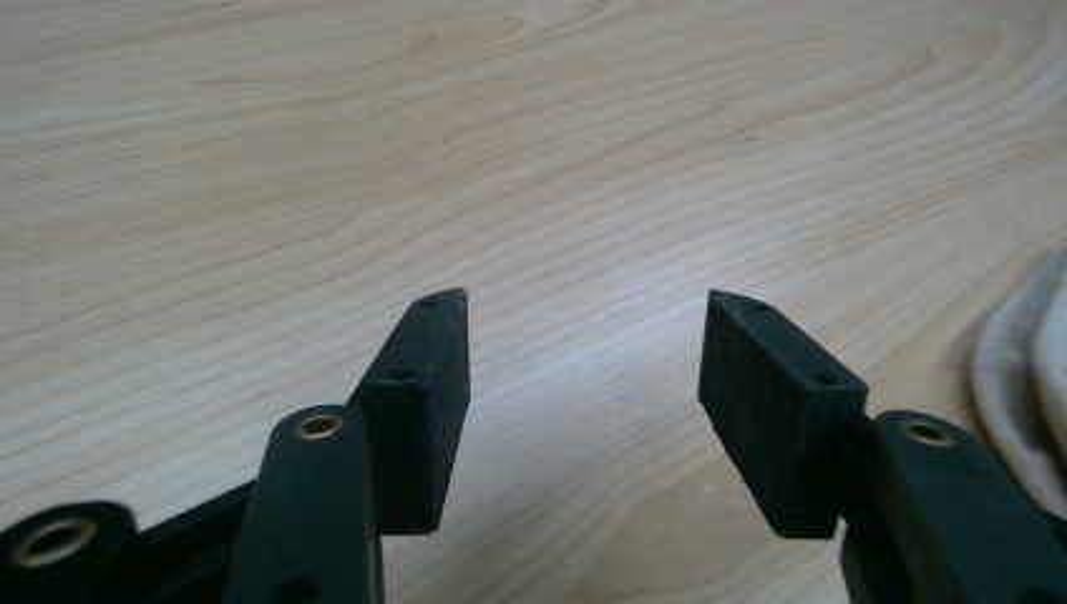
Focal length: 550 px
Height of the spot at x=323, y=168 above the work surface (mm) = 0
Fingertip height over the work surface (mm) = 39
